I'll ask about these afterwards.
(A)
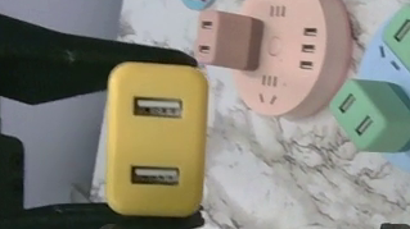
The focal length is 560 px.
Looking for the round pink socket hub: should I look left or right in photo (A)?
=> Right.
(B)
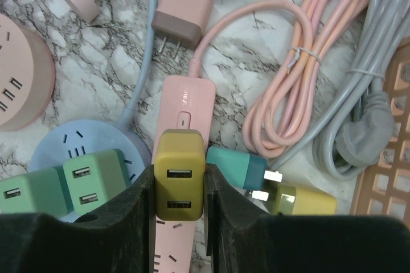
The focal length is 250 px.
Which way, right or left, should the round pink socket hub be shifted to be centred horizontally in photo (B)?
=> Right.
